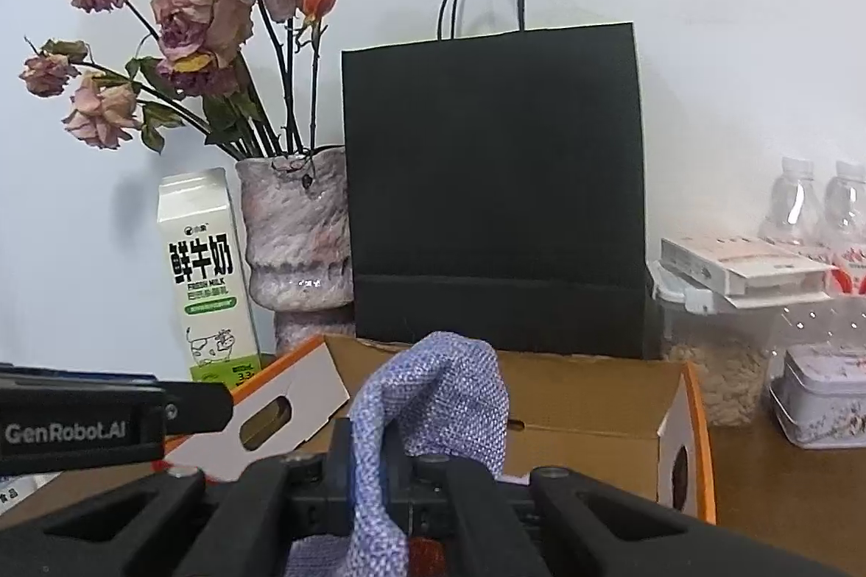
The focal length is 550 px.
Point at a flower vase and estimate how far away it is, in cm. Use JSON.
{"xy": [294, 199], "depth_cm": 47.6}
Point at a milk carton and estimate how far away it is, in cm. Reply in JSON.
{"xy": [205, 265], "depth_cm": 50.0}
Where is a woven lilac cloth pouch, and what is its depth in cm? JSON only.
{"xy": [445, 397], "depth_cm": 14.0}
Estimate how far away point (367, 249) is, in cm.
47.7
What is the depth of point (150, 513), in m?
0.074
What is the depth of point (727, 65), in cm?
38.6
